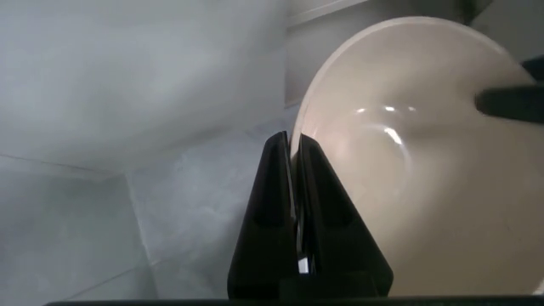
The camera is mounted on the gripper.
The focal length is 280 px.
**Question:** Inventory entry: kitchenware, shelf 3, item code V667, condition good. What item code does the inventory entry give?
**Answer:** The inventory entry gives the item code V667.

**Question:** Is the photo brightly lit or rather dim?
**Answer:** The photo is rather dim, with muted colours.

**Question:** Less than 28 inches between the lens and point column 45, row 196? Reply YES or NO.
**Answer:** YES

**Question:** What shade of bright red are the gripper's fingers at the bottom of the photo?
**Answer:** They are black, not red.

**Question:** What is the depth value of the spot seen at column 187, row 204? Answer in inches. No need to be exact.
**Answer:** 28 inches

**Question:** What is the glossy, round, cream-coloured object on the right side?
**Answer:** A bowl or dish

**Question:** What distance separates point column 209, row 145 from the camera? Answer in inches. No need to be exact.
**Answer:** 29 inches

